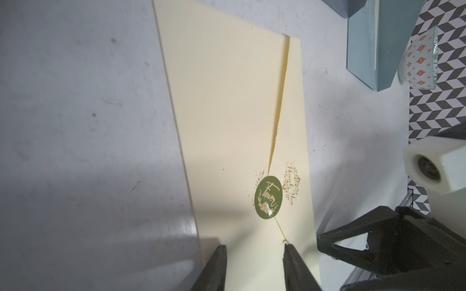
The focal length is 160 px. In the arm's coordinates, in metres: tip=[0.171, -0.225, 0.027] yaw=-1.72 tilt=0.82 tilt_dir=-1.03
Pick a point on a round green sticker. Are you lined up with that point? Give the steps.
Round green sticker: pixel (269, 191)
Where the gripper would land, going straight down: (234, 240)
Gap right in the picture ≈ 0.031 m
Gap up in the picture ≈ 0.026 m
Picture right, in the arm's axes = (cos(yaw), sin(yaw)) = (cos(-1.72), sin(-1.72)) = (-0.149, -0.989)
Picture up, in the arm's axes = (-sin(yaw), cos(yaw)) = (0.989, -0.149)
Move = gap right × picture right + gap up × picture up = 0.031 × (-0.149, -0.989) + 0.026 × (0.989, -0.149) = (0.021, -0.035) m
New position = tip + move = (0.171, -0.225) + (0.021, -0.035) = (0.192, -0.260) m
Distance to move = √(0.021² + (-0.035)²) = 0.041 m
Lined up (within 0.02 m)? 0.041 ≥ 0.02, so no
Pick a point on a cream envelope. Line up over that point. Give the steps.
Cream envelope: pixel (233, 65)
Where the gripper would land, going straight down: (234, 240)
Gap right in the picture ≈ -0.004 m
Gap up in the picture ≈ 0.105 m
Picture right, in the arm's axes = (cos(yaw), sin(yaw)) = (cos(-1.72), sin(-1.72)) = (-0.149, -0.989)
Picture up, in the arm's axes = (-sin(yaw), cos(yaw)) = (0.989, -0.149)
Move = gap right × picture right + gap up × picture up = -0.004 × (-0.149, -0.989) + 0.105 × (0.989, -0.149) = (0.104, -0.012) m
New position = tip + move = (0.171, -0.225) + (0.104, -0.012) = (0.275, -0.237) m
Distance to move = √(0.104² + (-0.012)²) = 0.105 m
Already lined up (within 0.02 m)? 0.105 ≥ 0.02, so no
